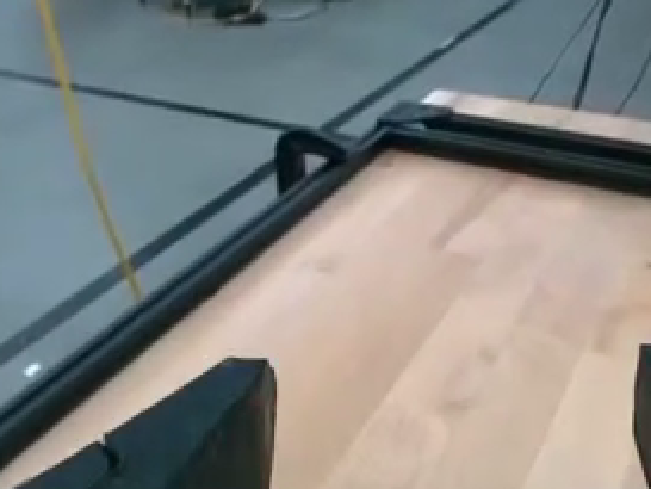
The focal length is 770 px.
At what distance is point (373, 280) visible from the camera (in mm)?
558

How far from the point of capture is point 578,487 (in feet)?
1.26

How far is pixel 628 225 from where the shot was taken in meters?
0.60

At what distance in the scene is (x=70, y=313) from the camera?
6.745ft

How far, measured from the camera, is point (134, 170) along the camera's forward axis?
2.79 metres

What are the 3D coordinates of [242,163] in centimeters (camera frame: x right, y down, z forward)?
(-29.2, -29.0, 279.2)

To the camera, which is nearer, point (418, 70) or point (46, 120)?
point (46, 120)

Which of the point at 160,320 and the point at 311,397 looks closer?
the point at 311,397

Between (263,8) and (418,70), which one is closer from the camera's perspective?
(418,70)

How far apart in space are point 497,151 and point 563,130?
9.0 centimetres

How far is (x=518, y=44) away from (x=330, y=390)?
361.2 centimetres

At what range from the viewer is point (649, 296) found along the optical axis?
520 millimetres

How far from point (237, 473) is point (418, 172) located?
2.069ft

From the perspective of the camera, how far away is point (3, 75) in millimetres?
3772

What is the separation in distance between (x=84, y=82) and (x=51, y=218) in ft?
4.27

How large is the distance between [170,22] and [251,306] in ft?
13.67

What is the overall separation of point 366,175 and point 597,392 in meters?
0.33

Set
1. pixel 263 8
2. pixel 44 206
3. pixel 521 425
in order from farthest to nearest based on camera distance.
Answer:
1. pixel 263 8
2. pixel 44 206
3. pixel 521 425

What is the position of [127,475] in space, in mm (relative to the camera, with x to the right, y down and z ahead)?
(-17, 20, 69)

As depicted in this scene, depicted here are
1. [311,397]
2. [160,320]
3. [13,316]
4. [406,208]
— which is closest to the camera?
[311,397]

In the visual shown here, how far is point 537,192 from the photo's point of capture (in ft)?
2.17

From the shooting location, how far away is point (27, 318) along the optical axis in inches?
80.70

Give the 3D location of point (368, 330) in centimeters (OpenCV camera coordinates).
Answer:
(2.9, 5.6, 50.8)
